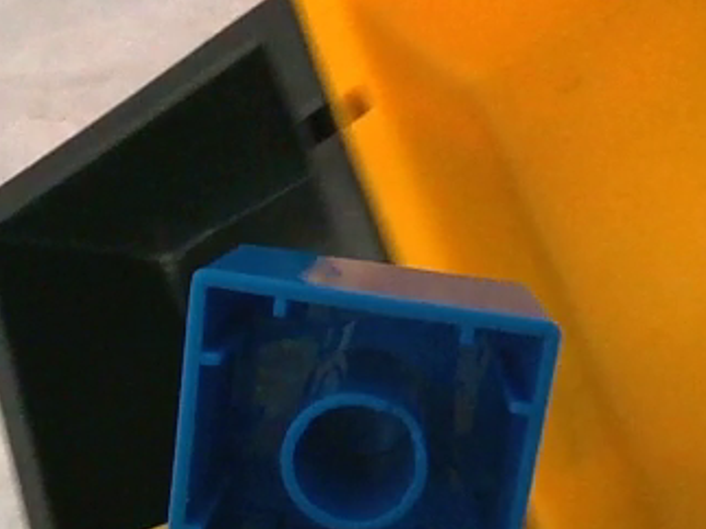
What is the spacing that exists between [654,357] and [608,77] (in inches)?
2.92

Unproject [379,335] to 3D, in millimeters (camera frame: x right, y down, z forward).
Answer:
(3, 7, 90)

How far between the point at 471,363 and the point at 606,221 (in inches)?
5.86

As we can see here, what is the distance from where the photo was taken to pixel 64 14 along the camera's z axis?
335mm

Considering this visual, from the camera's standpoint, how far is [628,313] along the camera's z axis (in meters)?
0.223

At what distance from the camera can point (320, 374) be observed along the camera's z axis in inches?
3.34

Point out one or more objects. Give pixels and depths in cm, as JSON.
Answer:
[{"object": "blue brick", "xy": [359, 449], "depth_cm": 9.1}]

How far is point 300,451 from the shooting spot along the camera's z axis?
0.083m

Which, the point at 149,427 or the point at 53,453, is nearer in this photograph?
the point at 53,453

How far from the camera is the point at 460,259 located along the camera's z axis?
0.572ft

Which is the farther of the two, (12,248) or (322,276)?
(12,248)

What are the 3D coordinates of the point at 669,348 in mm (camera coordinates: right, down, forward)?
(80, 21, 218)

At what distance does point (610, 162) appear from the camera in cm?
22.8

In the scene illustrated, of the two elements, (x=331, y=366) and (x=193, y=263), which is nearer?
(x=331, y=366)

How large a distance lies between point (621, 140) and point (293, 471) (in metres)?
0.174

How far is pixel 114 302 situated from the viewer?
259 millimetres

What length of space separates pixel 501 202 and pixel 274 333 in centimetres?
14.1

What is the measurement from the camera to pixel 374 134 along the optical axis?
0.177 meters
